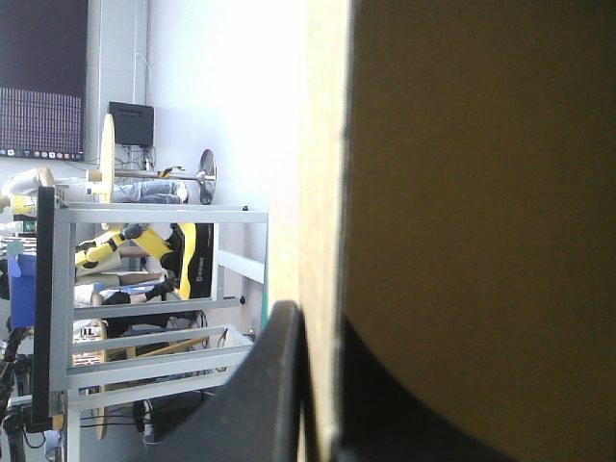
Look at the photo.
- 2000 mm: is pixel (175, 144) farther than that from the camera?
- Yep
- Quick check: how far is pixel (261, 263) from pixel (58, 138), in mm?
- 3458 mm
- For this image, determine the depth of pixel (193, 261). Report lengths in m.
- 3.404 m
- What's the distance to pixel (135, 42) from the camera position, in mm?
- 5330 mm
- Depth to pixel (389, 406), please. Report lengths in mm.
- 71 mm
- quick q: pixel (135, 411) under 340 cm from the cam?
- Yep
